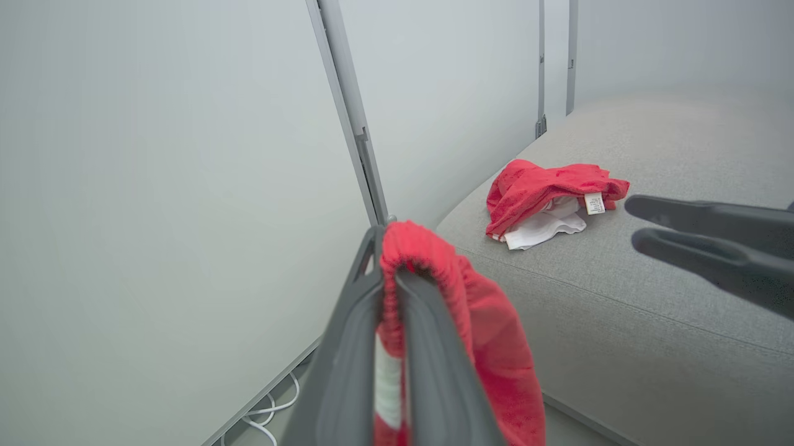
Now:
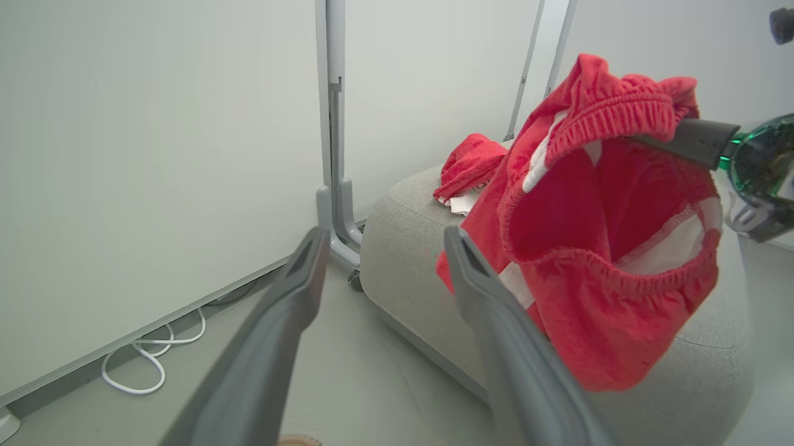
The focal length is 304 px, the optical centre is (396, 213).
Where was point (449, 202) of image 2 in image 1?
[504, 238]
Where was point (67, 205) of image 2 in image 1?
[164, 320]
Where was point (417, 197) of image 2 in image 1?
[470, 235]
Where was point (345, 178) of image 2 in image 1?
[389, 216]
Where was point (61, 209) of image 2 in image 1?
[160, 325]
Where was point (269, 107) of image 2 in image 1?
[308, 178]
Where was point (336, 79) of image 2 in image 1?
[360, 130]
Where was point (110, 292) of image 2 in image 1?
[214, 381]
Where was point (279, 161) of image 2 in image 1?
[328, 223]
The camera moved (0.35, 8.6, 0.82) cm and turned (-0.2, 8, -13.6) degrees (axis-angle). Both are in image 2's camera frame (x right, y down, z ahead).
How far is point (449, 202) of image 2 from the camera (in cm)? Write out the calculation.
Same point in image 1: (504, 238)
Lens distortion: small
With the camera's turn undone = (504, 238) rotated by (0.2, -8, 13.6) degrees = (450, 255)
Disparity in y = 255 - 202 = 53 px
Pixels from centre = 255 - 213 = 42 px
Depth = (focal length * move down - pixels from centre * move ahead) / disparity = (304 * 8.6 - 42 * 0.82) / 53 = (2614.4 - 34.44) / 53 = 2579.96 / 53 = 48.7 cm
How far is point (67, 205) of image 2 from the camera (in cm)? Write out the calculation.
Same point in image 1: (164, 320)
Lens distortion: too large to triangulate
Estimated depth: about 42.7 cm
